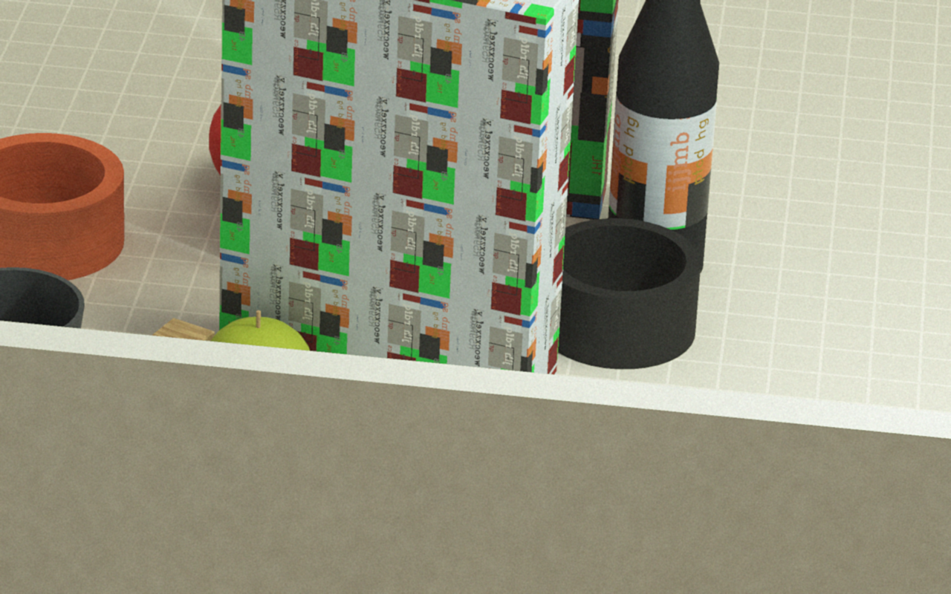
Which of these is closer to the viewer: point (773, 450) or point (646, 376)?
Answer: Point (773, 450).
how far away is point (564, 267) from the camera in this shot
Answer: 241 centimetres.
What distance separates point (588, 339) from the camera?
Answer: 236 centimetres.
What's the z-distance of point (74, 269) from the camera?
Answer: 243 centimetres.
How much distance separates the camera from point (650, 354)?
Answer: 237 centimetres.
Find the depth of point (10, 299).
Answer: 229 centimetres.
